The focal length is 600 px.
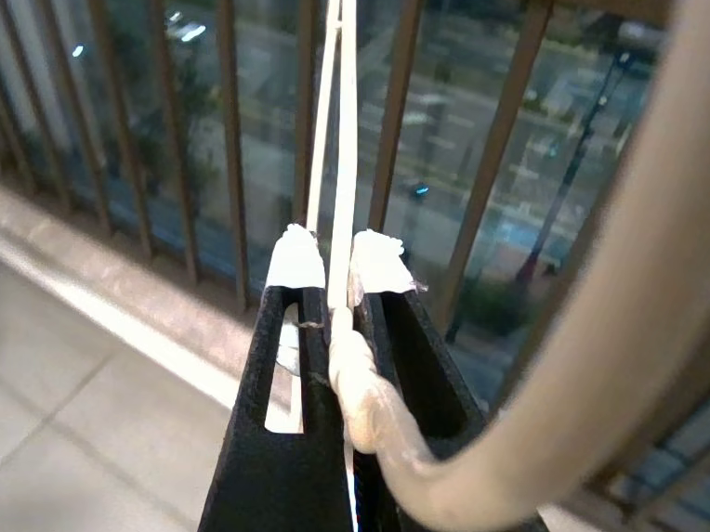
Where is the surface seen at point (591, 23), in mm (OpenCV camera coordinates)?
(210, -218, 566)

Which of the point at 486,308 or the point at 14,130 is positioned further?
the point at 14,130

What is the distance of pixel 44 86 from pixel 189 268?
1.518 ft

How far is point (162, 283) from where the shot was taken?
4.011 ft

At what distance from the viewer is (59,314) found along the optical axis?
56.77 inches

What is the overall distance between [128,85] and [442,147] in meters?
0.571

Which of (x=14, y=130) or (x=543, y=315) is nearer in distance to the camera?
(x=543, y=315)

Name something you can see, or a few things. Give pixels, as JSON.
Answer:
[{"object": "hanger", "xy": [344, 121]}]

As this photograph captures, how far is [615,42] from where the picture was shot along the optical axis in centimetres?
56.5

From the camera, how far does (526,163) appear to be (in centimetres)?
68.9

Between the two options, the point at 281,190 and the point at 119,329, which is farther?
the point at 119,329

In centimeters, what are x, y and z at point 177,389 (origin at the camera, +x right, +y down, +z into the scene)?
(-40.7, 28.2, 132.8)

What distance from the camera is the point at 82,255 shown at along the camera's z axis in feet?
4.187

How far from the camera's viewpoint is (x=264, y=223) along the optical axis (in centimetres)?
102.6

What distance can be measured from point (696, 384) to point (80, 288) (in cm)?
120.6

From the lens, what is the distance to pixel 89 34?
3.089 ft

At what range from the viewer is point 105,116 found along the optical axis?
107.0cm

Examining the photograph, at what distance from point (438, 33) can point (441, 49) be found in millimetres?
17
